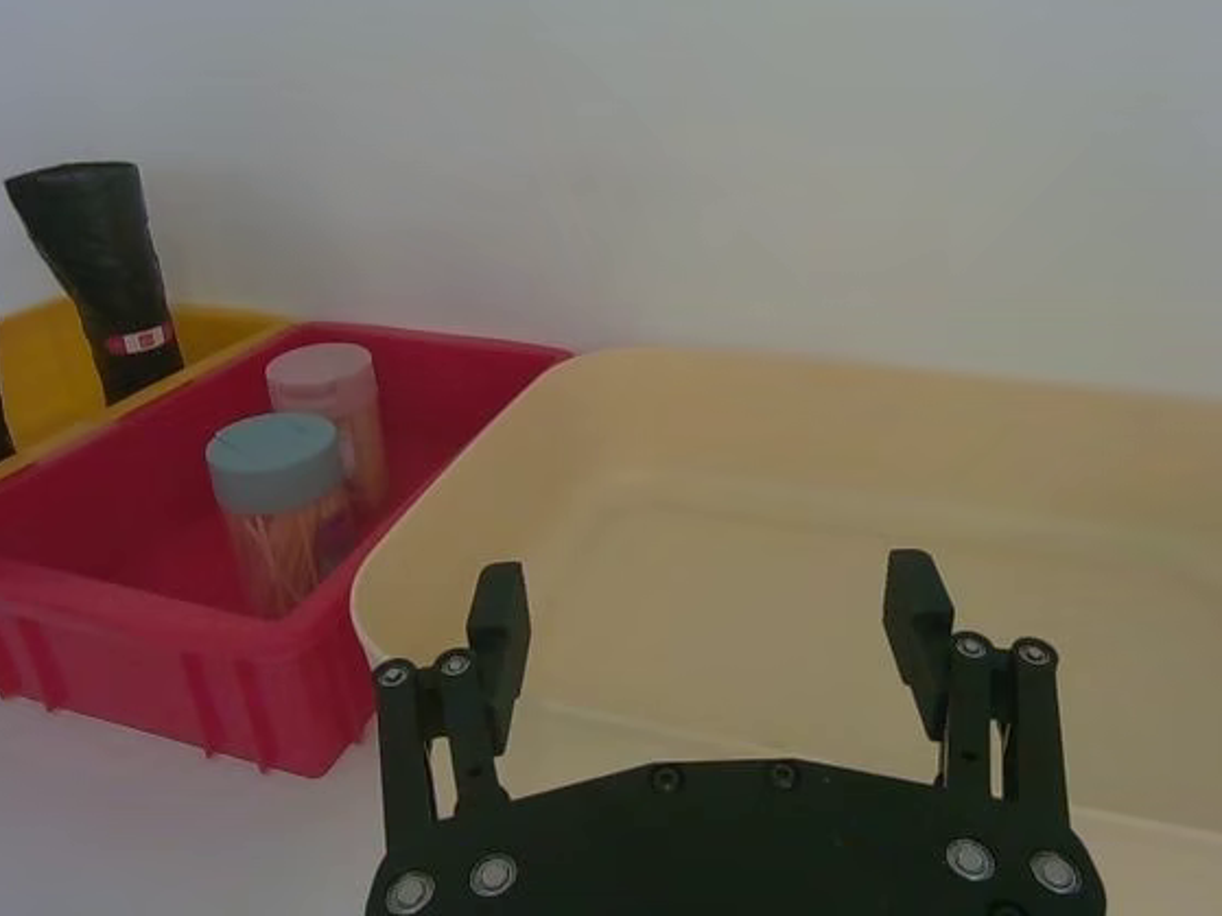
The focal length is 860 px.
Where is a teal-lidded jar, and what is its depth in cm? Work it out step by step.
Pixel: (272, 462)
Edge pixels: (229, 525), (345, 496)
Apparent size = sqrt((345 - 229)**2 + (525 - 496)**2) = 120 px
Actual size ~ 4.5 cm
Depth = focal length * actual size / apparent size = 860 * 4.5 / 120 = 32.2 cm
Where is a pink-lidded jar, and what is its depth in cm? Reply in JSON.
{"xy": [315, 379], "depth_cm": 40.0}
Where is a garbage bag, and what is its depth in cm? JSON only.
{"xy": [84, 215], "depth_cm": 42.2}
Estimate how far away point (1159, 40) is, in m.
0.338
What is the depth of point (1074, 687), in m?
0.323
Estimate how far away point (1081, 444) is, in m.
0.401
